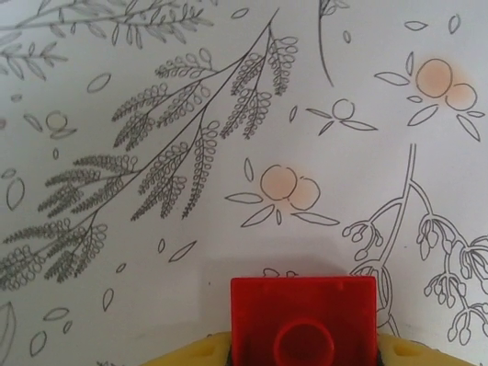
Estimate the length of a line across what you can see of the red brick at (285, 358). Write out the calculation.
Real span ≈ 3.3 cm
Endpoints: (232, 358), (378, 358)
Span in the image = 378 - 232 = 146 px
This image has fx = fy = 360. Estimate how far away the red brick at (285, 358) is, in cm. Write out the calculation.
Distance = focal length · real span / span in the image = 360 · 3.3 / 146 = 8.1 cm
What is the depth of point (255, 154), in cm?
10.4
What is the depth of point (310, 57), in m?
0.108
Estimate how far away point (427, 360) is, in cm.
7.4
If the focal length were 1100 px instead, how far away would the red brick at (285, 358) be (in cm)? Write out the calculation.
Distance = focal length · real span / span in the image = 1100 · 3.3 / 146 = 24.9 cm
